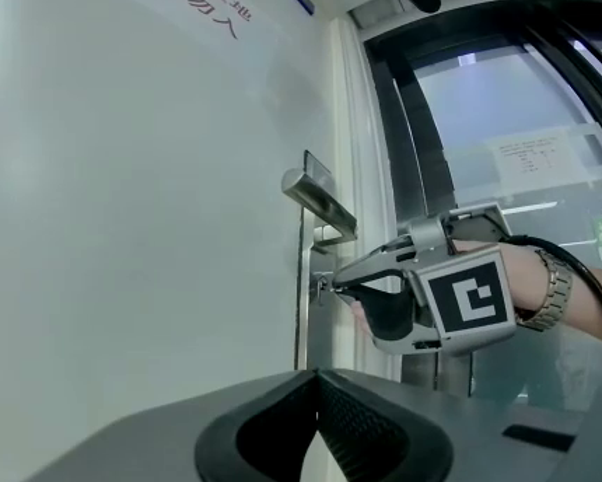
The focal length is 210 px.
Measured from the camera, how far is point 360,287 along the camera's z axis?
21.3cm

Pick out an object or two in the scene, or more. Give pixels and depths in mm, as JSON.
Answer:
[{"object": "door lock", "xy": [307, 321], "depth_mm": 234}, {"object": "key", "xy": [319, 286], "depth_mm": 260}]

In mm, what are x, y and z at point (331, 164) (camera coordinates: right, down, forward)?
(52, -136, 366)

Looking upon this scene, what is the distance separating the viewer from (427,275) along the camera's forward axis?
12.0cm

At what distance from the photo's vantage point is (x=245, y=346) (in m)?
0.174

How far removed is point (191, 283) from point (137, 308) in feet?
0.141

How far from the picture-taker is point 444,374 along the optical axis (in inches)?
18.31

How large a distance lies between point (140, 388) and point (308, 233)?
22.8cm

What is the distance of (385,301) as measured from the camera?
175 millimetres

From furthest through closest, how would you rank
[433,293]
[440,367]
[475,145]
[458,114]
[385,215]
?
[458,114] > [475,145] > [440,367] > [385,215] > [433,293]

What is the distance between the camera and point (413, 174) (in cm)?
68.4

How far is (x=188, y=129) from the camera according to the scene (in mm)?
169

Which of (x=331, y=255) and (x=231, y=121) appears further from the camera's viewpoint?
(x=331, y=255)

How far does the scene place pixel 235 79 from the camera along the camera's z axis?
22.2 cm

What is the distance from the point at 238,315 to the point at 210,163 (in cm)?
14.0

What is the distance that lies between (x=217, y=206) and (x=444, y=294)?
0.189 meters

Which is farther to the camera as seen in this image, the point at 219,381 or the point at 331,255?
the point at 331,255

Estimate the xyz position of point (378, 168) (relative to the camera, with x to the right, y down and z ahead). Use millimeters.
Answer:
(163, -156, 427)
